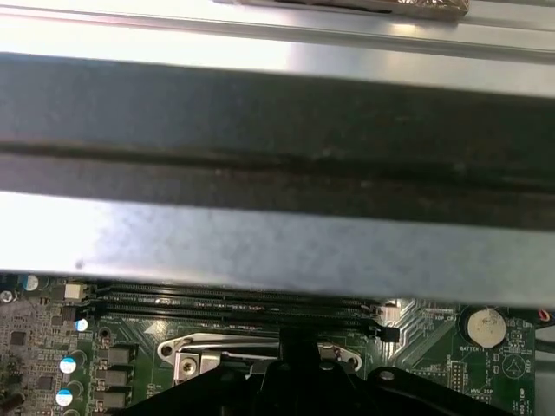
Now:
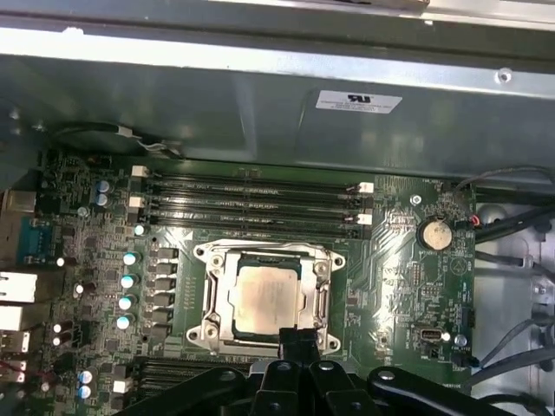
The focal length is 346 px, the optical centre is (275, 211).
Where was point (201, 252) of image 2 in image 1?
[168, 351]
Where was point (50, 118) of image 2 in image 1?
out of view
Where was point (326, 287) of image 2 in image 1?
hidden
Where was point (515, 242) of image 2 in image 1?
out of view
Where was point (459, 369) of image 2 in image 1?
out of view
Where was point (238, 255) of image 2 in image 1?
[216, 357]
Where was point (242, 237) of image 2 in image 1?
[223, 330]
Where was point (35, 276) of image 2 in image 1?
out of view
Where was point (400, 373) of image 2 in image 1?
on the gripper
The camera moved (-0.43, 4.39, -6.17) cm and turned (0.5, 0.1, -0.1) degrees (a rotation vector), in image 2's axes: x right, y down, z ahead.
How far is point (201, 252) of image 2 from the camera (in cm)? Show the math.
Match in image 1: (168, 351)
Lens distortion: small
Without the rotation = (168, 351) rotated by (-0.5, -0.1, 0.1) degrees = (167, 354)
Shift in y = 354 - 252 = 102 px
Pixels from centre = 354 - 211 = 143 px
Depth = (focal length * move down - pixels from centre * move ahead) / shift = (346 * 4.39 - 143 * (-6.17)) / 102 = (1518.94 - (-882.31)) / 102 = 2401.25 / 102 = 23.5 cm
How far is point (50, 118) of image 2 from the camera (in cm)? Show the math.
Match in image 1: out of view, so can't triangulate
Depth: about 17.4 cm
